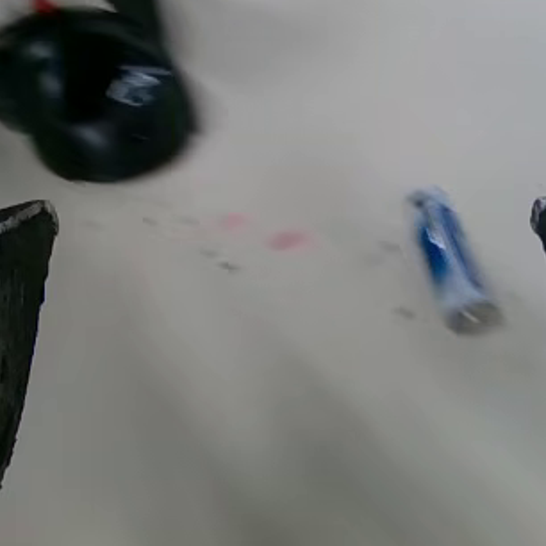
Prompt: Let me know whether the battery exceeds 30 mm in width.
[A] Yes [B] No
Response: B

